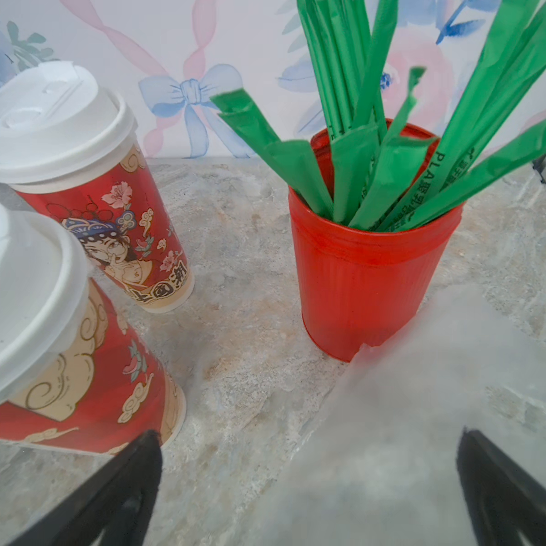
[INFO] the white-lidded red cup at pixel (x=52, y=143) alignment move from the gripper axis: 0.145 m to the left and 0.073 m up
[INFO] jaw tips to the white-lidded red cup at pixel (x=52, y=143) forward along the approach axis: 0.114 m
